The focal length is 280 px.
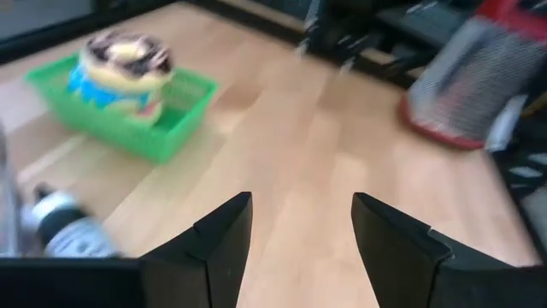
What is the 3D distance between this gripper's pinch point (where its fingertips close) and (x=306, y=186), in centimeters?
22.8

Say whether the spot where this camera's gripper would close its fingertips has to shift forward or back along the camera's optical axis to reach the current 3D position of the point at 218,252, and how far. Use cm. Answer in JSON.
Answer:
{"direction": "back", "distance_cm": 4.5}

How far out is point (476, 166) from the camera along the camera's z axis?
482 millimetres

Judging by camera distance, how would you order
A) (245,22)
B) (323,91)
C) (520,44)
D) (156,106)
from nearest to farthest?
(156,106) < (520,44) < (323,91) < (245,22)

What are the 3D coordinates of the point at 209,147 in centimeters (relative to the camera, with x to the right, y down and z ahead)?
(-8.1, -1.1, 33.8)

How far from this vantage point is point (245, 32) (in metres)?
0.618

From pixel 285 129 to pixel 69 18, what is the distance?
1.279 ft

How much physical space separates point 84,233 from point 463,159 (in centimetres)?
55.4

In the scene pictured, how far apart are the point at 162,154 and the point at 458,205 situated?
0.397 metres

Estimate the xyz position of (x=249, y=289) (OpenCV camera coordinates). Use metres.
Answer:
(-0.023, 0.112, 0.233)

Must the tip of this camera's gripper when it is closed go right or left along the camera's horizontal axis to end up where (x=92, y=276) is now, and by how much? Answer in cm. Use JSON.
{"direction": "left", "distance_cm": 3.4}

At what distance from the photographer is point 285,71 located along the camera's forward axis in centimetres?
53.6

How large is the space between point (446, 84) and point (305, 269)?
0.380 metres

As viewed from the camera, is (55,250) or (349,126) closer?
(55,250)

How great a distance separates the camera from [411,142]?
0.477 metres

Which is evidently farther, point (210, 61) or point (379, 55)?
point (379, 55)

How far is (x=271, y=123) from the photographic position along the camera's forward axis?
0.406 metres

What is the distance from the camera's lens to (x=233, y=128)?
375mm

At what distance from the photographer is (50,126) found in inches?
11.59

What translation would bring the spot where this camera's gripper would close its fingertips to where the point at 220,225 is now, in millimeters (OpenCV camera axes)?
(-25, -1, -35)

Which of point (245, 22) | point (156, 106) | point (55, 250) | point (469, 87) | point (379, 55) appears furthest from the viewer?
point (379, 55)

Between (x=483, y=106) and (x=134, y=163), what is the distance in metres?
0.519

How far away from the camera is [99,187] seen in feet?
0.854

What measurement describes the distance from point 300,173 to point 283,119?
0.354ft

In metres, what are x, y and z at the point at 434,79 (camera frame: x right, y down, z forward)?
(0.264, -0.129, 0.457)

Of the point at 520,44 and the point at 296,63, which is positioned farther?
the point at 296,63

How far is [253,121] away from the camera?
398mm
